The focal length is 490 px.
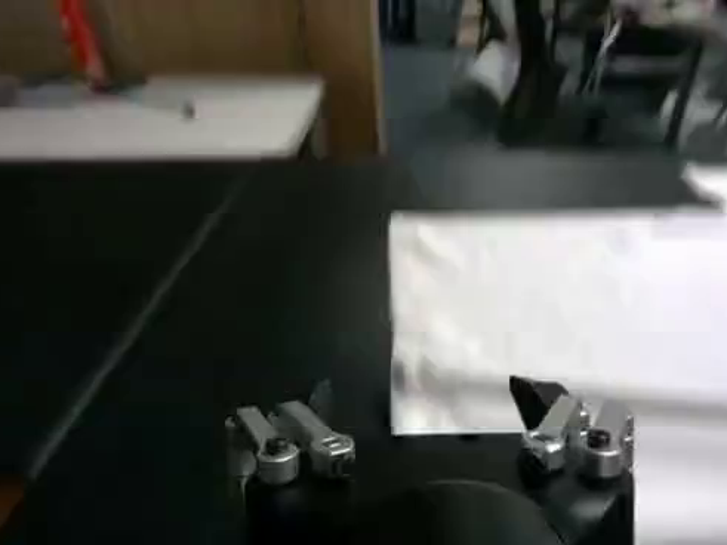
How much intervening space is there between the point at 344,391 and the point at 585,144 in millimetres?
1553

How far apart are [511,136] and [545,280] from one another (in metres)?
1.534

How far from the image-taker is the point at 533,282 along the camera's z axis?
43.5cm

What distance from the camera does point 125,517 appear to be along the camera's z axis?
0.283 metres

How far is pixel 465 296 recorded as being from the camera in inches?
16.80

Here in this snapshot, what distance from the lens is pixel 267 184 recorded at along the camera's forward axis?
0.655m

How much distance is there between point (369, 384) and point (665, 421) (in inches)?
7.73

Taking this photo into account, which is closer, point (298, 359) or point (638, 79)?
point (298, 359)

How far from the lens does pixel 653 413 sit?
11.96 inches

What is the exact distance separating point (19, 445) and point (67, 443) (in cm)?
3.0

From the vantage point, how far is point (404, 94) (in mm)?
4389

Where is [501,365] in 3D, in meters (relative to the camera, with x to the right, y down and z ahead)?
(0.102, 0.068, 0.354)

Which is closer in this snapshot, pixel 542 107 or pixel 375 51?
pixel 375 51

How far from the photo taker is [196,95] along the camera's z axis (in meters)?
1.133

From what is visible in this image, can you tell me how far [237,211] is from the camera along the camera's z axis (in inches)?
23.47

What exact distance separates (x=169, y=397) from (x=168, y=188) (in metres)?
0.382

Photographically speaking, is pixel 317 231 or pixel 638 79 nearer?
pixel 317 231

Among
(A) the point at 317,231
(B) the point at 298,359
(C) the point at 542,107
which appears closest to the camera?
(B) the point at 298,359

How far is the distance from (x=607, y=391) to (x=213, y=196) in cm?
50.7

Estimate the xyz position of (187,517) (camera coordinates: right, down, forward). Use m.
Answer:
(-0.098, 0.137, 0.279)

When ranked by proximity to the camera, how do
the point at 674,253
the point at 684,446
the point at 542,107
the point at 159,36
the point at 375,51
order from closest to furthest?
the point at 684,446 < the point at 674,253 < the point at 375,51 < the point at 159,36 < the point at 542,107

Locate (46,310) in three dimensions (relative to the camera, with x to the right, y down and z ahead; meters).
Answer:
(-0.279, 0.033, 0.451)

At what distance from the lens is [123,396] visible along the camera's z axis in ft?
1.178
